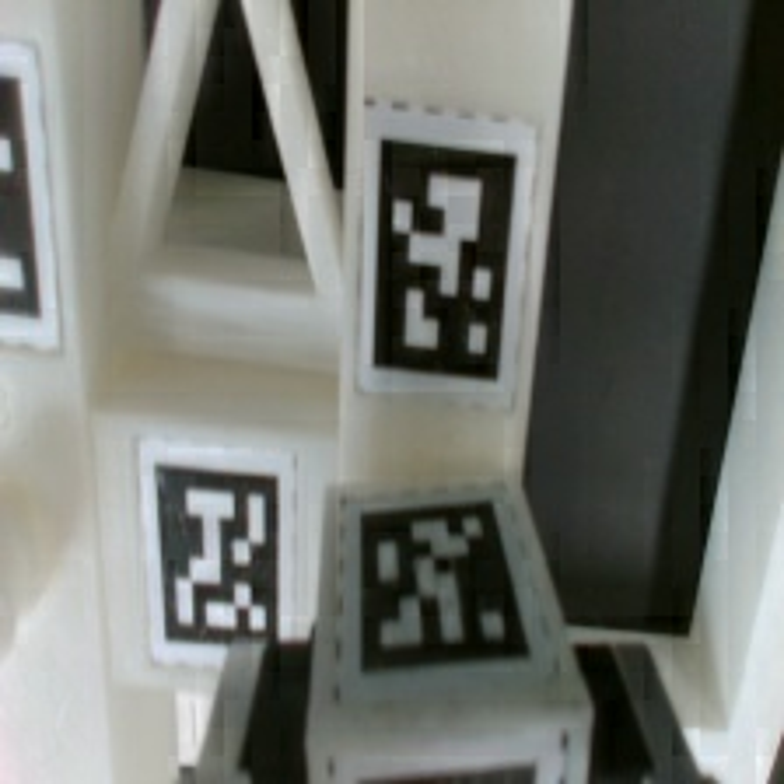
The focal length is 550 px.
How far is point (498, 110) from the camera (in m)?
0.090
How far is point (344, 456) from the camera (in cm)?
10.3
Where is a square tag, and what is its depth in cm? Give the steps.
Location: (446, 197)
Endpoints: (364, 248), (524, 261)
Size in pixels = sqrt((524 - 364)^2 + (261 - 248)^2) = 161 px
Physical size: about 2.8 cm
Distance = focal length * physical size / size in pixels = 550 * 2.8 / 161 = 9.6 cm
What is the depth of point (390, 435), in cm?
10.2
